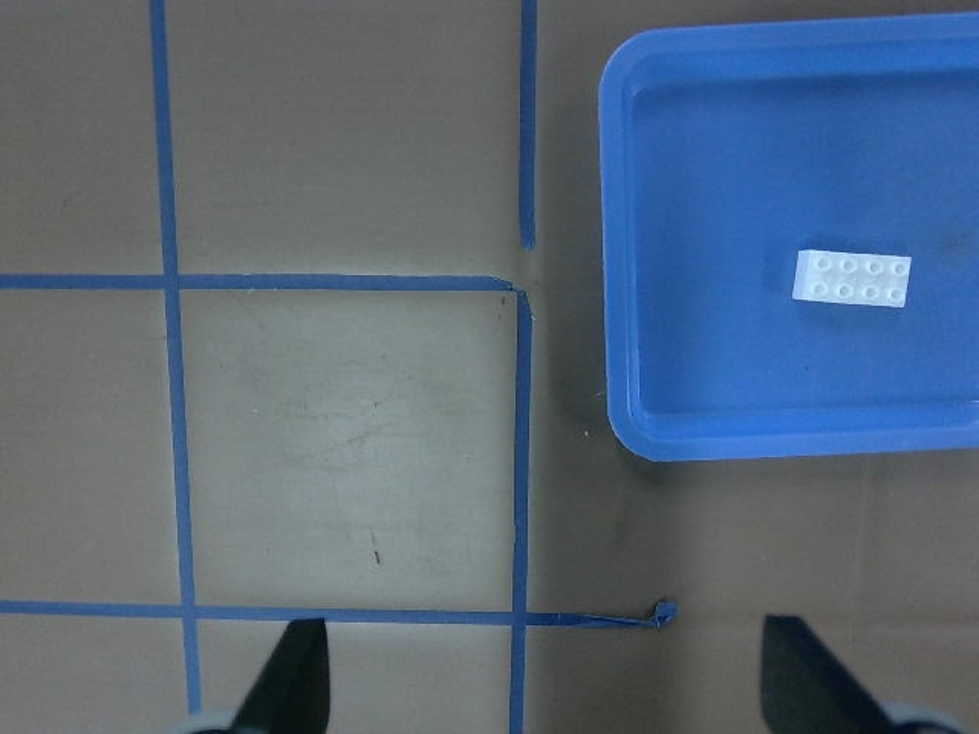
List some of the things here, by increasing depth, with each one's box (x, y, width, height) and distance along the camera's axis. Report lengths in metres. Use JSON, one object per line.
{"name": "white toy brick", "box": [792, 249, 120, 58], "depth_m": 0.452}
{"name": "blue plastic tray", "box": [600, 14, 379, 446], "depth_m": 0.462}

